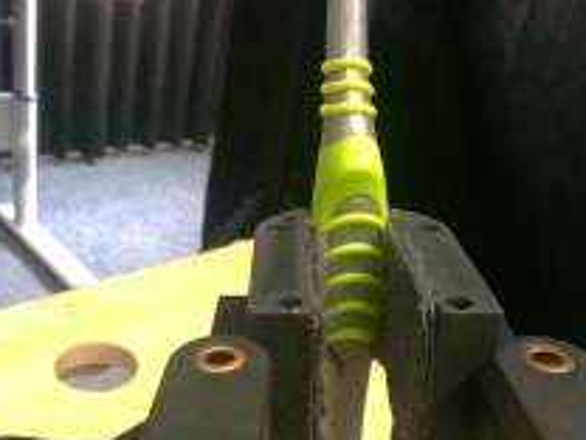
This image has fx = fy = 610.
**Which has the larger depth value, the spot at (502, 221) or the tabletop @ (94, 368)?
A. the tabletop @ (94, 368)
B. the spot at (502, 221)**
B. the spot at (502, 221)

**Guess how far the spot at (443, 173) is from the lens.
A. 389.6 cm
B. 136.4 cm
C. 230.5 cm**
B. 136.4 cm

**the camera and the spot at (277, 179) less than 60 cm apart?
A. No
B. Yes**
A. No

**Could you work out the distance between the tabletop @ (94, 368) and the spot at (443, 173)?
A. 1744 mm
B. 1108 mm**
B. 1108 mm

